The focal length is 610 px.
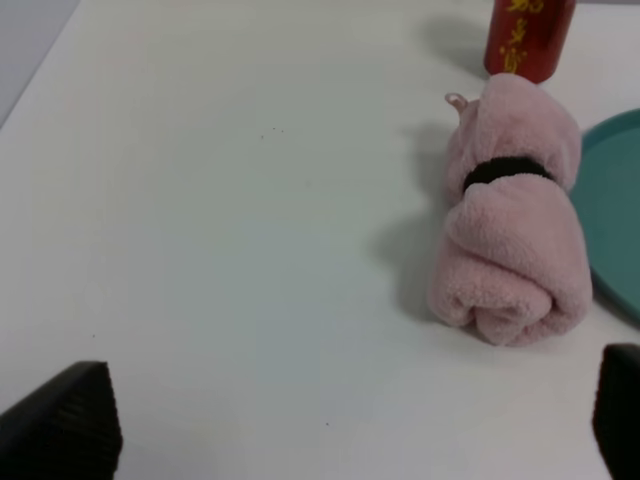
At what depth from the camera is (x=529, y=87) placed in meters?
0.395

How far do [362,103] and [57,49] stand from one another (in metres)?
0.313

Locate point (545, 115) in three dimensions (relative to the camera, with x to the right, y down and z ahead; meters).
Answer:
(0.143, -0.076, 0.388)

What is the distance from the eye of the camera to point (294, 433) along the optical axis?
0.357 m

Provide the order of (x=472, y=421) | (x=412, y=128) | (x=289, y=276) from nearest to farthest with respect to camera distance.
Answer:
1. (x=472, y=421)
2. (x=289, y=276)
3. (x=412, y=128)

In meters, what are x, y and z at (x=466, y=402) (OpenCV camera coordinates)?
(0.088, 0.099, 0.365)

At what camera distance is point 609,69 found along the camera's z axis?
0.563m

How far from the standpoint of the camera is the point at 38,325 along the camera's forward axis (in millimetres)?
411

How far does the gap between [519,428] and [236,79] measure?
15.26 inches

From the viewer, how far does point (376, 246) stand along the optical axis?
44.1cm

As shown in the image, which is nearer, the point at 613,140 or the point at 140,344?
the point at 140,344

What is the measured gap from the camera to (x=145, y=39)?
0.615 m

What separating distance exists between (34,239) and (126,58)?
0.224 metres

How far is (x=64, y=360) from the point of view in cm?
39.4

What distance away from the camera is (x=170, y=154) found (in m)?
0.511

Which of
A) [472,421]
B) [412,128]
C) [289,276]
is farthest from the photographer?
[412,128]

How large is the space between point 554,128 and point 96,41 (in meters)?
0.454

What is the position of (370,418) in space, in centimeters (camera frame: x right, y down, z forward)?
(3.0, 10.8, 36.1)

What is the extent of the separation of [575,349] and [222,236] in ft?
0.828

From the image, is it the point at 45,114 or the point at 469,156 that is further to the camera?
the point at 45,114

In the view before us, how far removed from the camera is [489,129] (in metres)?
0.390

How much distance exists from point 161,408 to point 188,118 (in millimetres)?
267

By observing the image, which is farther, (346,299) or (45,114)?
(45,114)
